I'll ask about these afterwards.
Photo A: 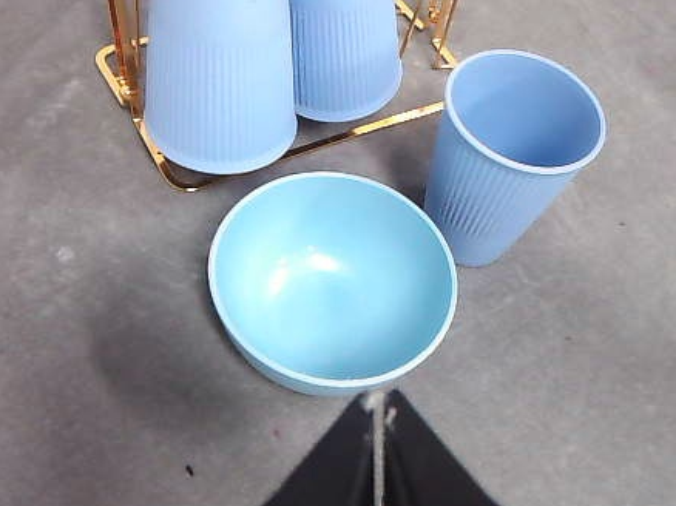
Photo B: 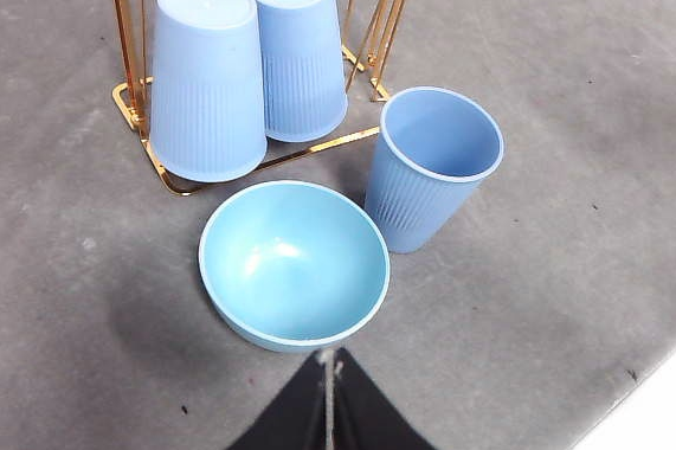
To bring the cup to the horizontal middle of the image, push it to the left.
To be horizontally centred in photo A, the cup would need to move left.
